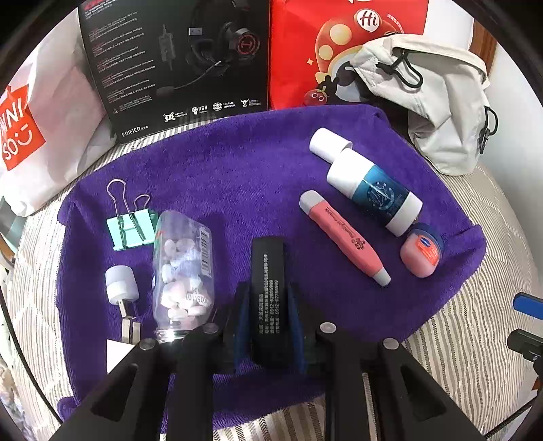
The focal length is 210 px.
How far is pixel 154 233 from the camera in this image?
139mm

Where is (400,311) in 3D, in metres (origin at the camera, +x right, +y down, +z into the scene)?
(0.094, 0.054, 0.119)

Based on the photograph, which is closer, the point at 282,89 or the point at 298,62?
the point at 298,62

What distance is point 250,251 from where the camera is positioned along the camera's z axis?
131 millimetres

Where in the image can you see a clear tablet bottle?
(183, 271)

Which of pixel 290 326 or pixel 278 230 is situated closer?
pixel 290 326

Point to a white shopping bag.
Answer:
[44,112]

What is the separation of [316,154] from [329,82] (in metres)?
0.114

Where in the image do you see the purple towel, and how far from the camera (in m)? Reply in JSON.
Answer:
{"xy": [237, 169], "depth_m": 0.178}

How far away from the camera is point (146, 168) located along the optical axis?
0.159 metres

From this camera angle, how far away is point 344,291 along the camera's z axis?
0.129 metres

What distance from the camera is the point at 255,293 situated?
116mm

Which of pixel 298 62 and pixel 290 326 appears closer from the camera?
pixel 290 326

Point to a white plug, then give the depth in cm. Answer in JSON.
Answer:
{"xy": [120, 285], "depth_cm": 10.5}

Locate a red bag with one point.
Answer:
(339, 44)

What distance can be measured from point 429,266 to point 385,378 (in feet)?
0.350

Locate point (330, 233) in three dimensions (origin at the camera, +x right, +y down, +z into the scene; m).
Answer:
(0.043, -0.001, 0.141)

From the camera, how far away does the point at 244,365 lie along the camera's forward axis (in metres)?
0.105

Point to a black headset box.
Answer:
[176,61]

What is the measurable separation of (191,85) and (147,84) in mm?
54

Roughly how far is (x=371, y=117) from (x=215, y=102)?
186mm

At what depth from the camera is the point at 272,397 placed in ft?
0.310

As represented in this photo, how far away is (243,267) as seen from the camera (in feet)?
0.446
